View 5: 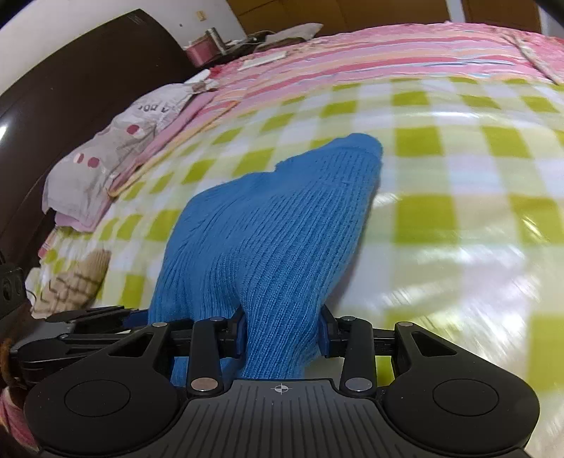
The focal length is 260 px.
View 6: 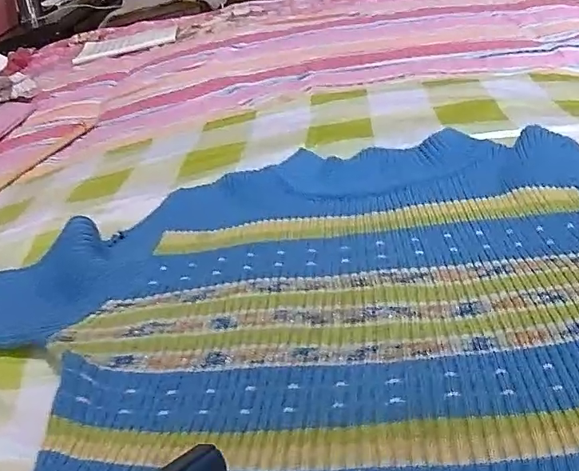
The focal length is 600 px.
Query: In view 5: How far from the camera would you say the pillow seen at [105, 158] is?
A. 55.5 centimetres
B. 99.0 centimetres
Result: A
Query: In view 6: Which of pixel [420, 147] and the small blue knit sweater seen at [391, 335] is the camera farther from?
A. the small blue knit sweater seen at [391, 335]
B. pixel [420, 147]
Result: B
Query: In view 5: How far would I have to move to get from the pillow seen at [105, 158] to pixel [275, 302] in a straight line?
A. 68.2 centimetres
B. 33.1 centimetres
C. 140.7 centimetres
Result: A
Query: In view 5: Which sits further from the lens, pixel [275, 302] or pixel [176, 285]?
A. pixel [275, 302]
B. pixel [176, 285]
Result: B
